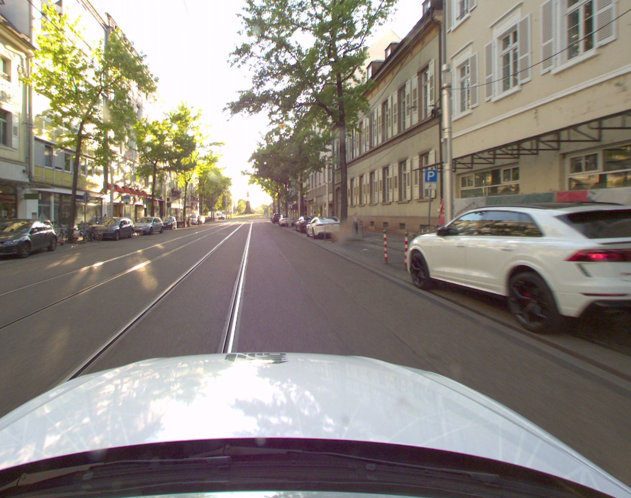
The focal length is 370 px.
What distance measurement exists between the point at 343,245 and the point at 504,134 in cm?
790

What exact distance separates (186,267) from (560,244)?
839 centimetres

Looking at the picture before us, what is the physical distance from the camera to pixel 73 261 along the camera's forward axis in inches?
436

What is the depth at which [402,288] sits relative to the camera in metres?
8.38

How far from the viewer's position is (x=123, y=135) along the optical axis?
67.3ft

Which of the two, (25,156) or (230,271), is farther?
(25,156)

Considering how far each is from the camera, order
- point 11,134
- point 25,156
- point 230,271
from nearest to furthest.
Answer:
point 230,271
point 11,134
point 25,156

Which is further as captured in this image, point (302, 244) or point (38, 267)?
point (302, 244)

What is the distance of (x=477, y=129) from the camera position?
1602 centimetres

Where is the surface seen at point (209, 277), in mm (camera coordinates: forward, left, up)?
(8753, 2591, -674)

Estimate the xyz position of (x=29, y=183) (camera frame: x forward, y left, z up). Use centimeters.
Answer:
(1775, 1555, 343)

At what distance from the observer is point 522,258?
18.6 ft

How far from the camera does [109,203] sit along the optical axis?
108 feet

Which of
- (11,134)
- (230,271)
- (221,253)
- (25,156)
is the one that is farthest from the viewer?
(25,156)

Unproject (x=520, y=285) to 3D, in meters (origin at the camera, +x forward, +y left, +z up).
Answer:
(5.88, -2.78, -0.47)

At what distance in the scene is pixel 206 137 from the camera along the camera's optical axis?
49.6 meters

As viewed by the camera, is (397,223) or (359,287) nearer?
(359,287)

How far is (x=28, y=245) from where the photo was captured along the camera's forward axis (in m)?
12.9

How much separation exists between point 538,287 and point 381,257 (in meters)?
8.20

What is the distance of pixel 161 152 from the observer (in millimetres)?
31329

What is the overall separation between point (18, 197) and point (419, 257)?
22.4 metres

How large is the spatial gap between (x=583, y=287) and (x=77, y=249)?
17831mm

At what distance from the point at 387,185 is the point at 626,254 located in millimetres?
22489
